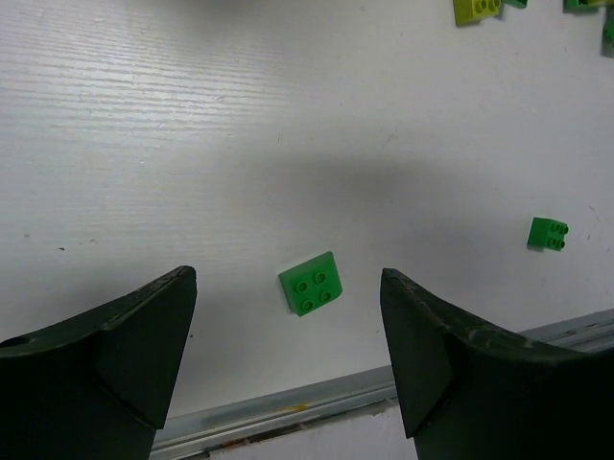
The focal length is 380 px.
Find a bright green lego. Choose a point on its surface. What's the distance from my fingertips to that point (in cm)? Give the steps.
Where the fingertips would meet: pixel (286, 276), depth ≈ 14.9 cm
Bright green lego: pixel (312, 285), depth ≈ 28.4 cm
Ahead = object depth - fingertip depth = 28.4 - 14.9 = 13.5 cm
Right of the fingertips ≈ 1.5 cm
Down from the fingertips ≈ 2.2 cm
Total distance = √(ahead² + right² + down²) = √(13.5² + 1.5² + 2.2²) = 13.8 cm
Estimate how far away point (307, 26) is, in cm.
27.2
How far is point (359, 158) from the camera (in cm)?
30.7
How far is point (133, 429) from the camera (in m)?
0.096
